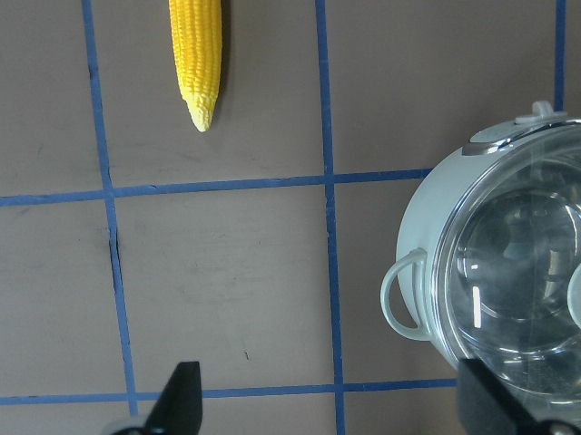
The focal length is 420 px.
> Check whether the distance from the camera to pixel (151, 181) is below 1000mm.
yes
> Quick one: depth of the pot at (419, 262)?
roughly 33.4cm
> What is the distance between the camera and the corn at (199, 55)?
roughly 39.5cm
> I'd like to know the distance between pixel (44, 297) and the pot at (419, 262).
roughly 40.6cm
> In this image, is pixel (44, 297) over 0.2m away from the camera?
yes
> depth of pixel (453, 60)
roughly 42.8cm
